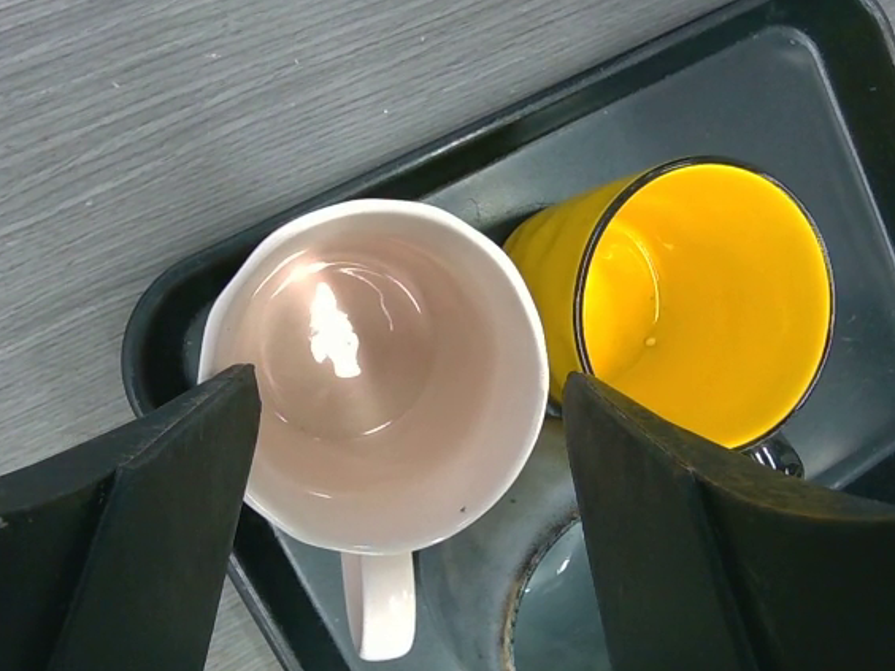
Sharing only one half of the picture, right or left, which half would mostly leave out the yellow cup at column 679, row 283?
(a) right
(b) left
(b)
If this photo were rotated 90 degrees counterclockwise, would the yellow cup at column 679, row 283 be below or above the cream-white cup at column 383, row 319?
(a) below
(b) above
(b)
To get the black tray at column 789, row 84 more centred, should the arm rotate the camera a bit left?
(a) no
(b) yes
(a)
